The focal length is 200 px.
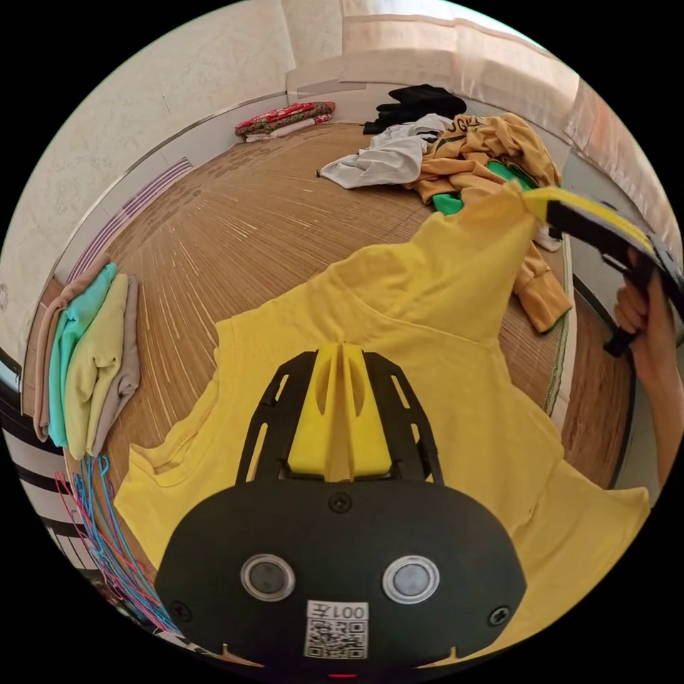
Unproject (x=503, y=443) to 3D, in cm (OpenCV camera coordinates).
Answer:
(14.2, 8.7, 13.3)

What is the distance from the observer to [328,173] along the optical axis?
1.244 ft

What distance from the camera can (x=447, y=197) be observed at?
0.259 meters

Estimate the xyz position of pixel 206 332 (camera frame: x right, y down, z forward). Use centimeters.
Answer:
(-18.0, -1.8, 22.4)

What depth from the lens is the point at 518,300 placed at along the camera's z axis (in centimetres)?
19.2

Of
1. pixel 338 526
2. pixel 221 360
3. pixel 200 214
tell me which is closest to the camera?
pixel 338 526

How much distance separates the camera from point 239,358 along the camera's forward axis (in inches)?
7.88

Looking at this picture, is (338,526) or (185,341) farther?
(185,341)

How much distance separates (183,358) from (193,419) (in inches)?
3.44

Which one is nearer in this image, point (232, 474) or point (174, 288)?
point (232, 474)

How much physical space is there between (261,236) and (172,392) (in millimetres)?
276

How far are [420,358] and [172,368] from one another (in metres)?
0.306

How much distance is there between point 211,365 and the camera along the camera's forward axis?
202mm

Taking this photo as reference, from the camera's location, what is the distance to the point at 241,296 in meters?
0.241

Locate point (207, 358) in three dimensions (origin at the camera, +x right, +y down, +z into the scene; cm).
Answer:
(-16.5, 1.5, 20.7)

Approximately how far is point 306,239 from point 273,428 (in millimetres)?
282

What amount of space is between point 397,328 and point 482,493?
0.569 feet

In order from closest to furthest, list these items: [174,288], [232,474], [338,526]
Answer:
1. [338,526]
2. [232,474]
3. [174,288]

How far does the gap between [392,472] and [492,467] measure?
14.4cm

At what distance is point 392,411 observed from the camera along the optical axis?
80 millimetres

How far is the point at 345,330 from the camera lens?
199 millimetres

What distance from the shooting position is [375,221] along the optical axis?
0.913 ft

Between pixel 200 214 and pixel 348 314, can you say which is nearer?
pixel 348 314
